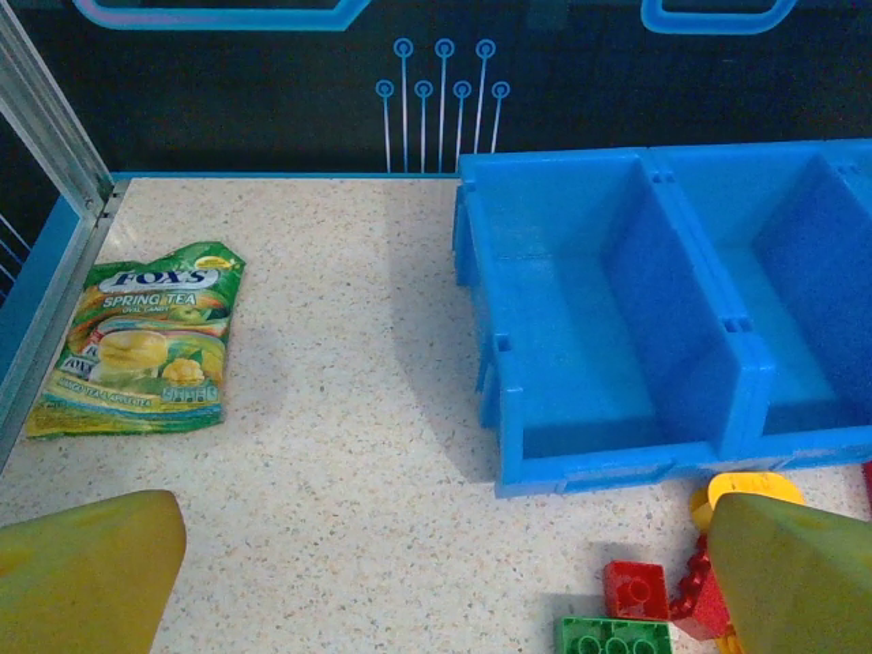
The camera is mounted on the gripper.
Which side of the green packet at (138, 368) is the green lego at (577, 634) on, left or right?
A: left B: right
B
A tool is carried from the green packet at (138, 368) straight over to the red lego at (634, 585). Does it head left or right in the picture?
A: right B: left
A
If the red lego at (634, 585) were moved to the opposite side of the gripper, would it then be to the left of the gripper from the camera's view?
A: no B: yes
B
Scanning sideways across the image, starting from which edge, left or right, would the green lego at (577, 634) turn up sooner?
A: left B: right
B
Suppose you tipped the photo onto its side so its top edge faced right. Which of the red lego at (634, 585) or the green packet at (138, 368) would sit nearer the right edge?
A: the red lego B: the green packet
B
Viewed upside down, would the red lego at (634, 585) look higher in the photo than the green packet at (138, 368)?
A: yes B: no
A
